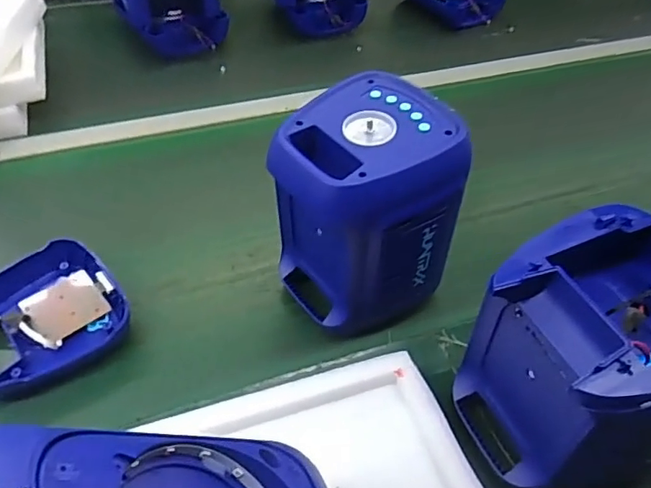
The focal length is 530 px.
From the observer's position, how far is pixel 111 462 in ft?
0.895

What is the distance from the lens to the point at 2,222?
0.860 m

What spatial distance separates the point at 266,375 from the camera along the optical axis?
2.034 feet

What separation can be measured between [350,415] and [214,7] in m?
0.893

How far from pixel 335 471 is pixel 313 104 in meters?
0.365

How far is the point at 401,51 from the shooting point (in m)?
1.212

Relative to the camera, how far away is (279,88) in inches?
40.65

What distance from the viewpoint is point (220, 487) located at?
343 mm

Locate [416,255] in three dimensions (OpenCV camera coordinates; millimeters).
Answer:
(96, 13, 562)

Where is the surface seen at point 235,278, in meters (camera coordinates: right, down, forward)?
(-0.117, 0.046, 0.693)

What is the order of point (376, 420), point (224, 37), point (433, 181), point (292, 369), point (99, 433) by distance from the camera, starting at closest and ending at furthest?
point (99, 433) → point (433, 181) → point (376, 420) → point (292, 369) → point (224, 37)

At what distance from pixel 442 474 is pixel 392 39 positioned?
3.403ft

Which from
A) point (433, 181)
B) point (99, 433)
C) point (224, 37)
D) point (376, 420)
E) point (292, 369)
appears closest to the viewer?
point (99, 433)

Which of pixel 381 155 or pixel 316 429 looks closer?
pixel 381 155

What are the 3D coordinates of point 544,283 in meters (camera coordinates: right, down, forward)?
(0.175, 0.032, 0.425)

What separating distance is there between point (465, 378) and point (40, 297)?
0.490m

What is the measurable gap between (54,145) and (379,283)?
62.6cm

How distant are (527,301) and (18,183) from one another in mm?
802

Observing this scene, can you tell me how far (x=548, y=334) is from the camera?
16.40 inches

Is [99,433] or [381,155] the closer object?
[99,433]

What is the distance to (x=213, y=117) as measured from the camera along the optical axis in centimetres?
93.5

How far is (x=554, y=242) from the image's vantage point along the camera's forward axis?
0.444 meters

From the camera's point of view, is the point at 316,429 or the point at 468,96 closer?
the point at 316,429
